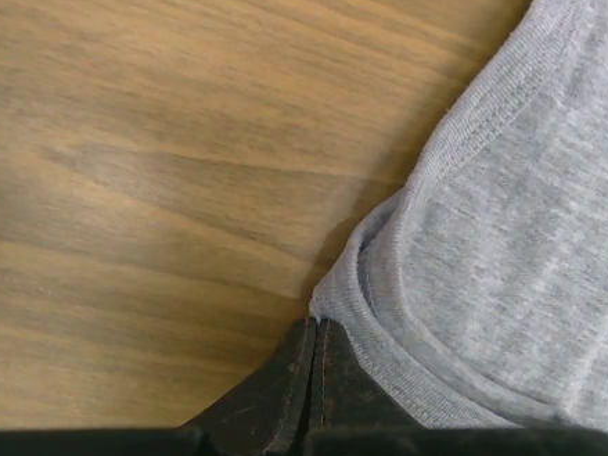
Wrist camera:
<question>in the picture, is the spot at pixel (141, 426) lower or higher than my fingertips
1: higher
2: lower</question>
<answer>2: lower</answer>
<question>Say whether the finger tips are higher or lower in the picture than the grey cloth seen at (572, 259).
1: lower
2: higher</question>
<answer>1: lower</answer>
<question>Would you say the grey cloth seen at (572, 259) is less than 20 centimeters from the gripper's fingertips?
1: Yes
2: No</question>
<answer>1: Yes</answer>
